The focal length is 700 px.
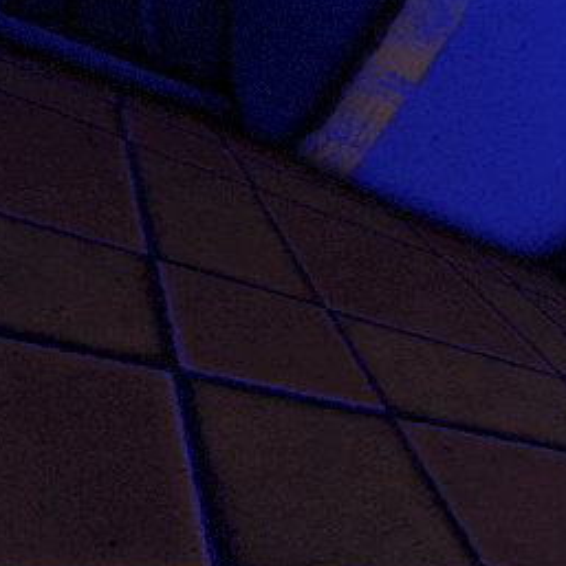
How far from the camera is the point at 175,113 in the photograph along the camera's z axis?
3105 mm

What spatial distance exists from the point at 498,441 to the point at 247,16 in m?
2.23

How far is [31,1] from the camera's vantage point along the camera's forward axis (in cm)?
341

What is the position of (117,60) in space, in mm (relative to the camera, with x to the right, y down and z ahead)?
(-644, -922, 3023)

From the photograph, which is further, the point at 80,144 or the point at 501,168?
the point at 501,168

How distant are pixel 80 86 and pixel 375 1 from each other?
122 centimetres

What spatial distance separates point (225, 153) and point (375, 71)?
2.52 ft

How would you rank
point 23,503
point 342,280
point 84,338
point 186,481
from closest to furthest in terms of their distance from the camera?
point 23,503 → point 186,481 → point 84,338 → point 342,280

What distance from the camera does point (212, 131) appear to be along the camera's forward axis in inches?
123

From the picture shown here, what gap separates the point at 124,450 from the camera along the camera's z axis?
104 centimetres

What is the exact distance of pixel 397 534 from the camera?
3.63 ft

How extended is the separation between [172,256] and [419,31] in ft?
5.83

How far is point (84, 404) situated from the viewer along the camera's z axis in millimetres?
1100

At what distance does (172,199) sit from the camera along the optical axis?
2.07 m

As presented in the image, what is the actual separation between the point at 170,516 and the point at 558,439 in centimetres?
110

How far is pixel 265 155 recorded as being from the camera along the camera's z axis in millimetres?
3178

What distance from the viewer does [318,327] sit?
66.7 inches

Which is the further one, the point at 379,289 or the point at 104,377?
the point at 379,289

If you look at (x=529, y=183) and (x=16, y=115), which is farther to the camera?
(x=529, y=183)

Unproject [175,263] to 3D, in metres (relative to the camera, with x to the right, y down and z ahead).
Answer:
(-0.22, -0.05, 1.68)

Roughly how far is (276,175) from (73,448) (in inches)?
80.1

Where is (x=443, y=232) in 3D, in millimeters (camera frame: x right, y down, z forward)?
(819, -259, 3477)

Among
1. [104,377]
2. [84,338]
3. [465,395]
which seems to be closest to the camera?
[104,377]
